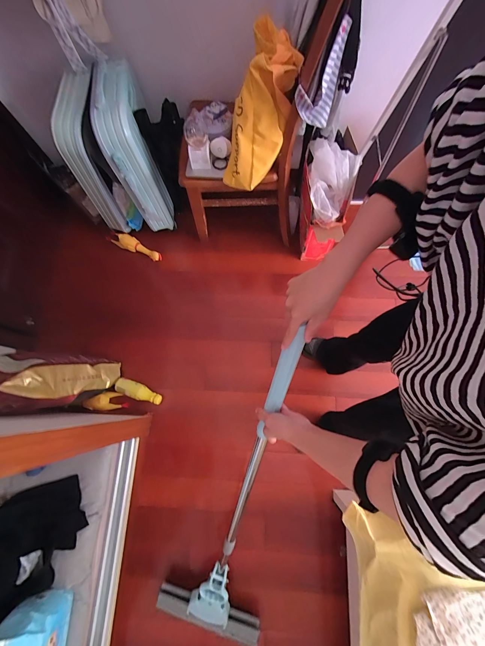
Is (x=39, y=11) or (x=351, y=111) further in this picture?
(x=351, y=111)

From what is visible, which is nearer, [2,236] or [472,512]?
[472,512]

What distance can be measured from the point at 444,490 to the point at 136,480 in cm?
122.7

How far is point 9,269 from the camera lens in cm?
125.8

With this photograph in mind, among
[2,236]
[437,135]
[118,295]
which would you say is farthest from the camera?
[118,295]

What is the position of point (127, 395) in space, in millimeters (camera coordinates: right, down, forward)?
(-534, 337, 1254)

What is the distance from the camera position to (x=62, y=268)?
1.39 m

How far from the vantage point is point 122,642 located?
41.54 inches

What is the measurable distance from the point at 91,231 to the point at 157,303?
1.767 ft

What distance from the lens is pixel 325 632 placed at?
105.0 centimetres

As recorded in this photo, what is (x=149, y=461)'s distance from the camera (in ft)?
3.86

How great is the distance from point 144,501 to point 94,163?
142.9 centimetres

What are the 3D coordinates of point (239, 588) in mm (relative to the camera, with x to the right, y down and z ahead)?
(-12, 1020, 1036)

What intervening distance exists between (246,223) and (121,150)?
25.72 inches

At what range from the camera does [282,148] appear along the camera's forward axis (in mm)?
963

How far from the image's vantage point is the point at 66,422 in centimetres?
92.1

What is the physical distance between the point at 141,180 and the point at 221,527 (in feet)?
5.07

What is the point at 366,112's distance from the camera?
3.776 feet

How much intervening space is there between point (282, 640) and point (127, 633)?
1.983 ft

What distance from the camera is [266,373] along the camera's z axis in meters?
1.29

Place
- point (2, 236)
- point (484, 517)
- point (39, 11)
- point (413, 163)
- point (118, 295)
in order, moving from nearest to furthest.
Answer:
point (484, 517) < point (413, 163) < point (39, 11) < point (2, 236) < point (118, 295)

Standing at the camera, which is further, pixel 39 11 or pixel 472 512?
pixel 39 11

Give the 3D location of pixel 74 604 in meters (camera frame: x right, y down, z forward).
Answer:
(-0.593, 0.992, 0.953)
